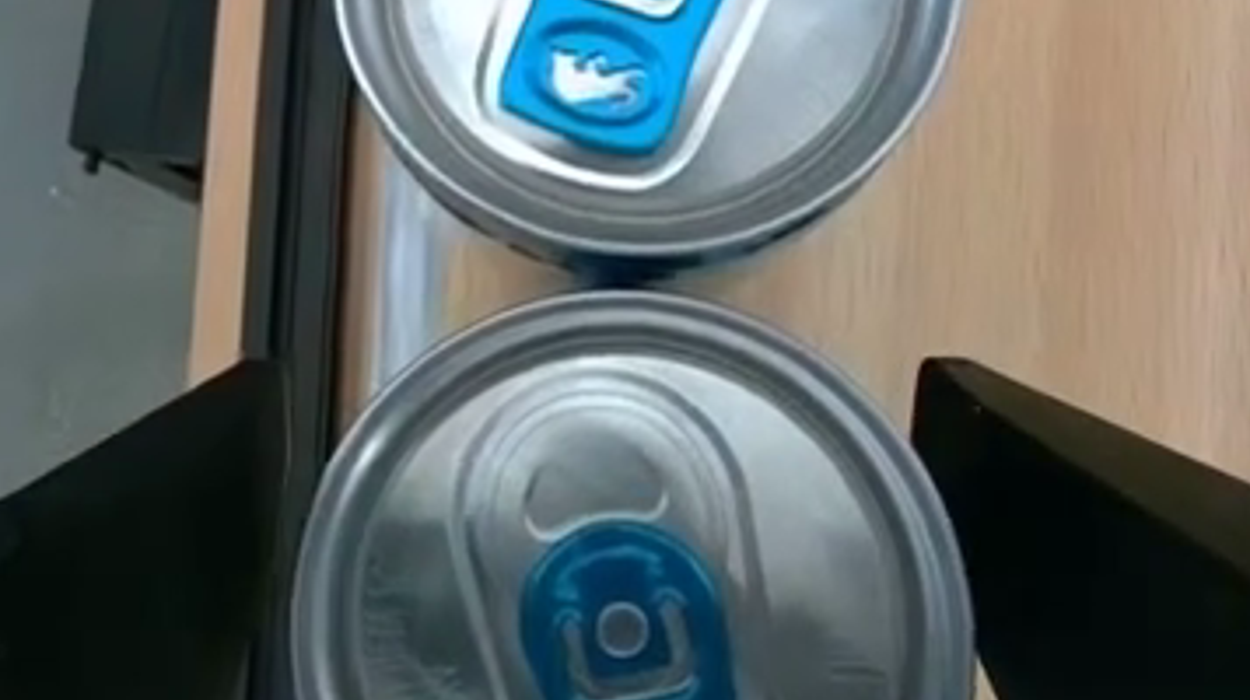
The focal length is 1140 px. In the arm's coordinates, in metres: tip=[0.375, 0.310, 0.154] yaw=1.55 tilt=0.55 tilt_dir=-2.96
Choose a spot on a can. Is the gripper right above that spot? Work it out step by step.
Can: pixel (635, 628)
Spot straight below the gripper: (591, 406)
Gap right in the image ~ 0.003 m
Gap up in the image ~ -0.017 m
Image right, in the arm's axes = (cos(yaw), sin(yaw)) = (cos(1.55), sin(1.55)) = (0.021, 1.000)
Image up, in the arm's axes = (-sin(yaw), cos(yaw)) = (-1.000, 0.021)
Move = gap right * image right + gap up * image up = 0.003 * (0.021, 1.000) + (-0.017) * (-1.000, 0.021) = (0.017, 0.003) m
Target = tip + move = (0.375, 0.310) + (0.017, 0.003) = (0.392, 0.313) m
Length of the move = sqrt(0.017**2 + 0.003**2) = 0.017 m
Lined up (within 0.02 m)? 0.017 < 0.02, so yes
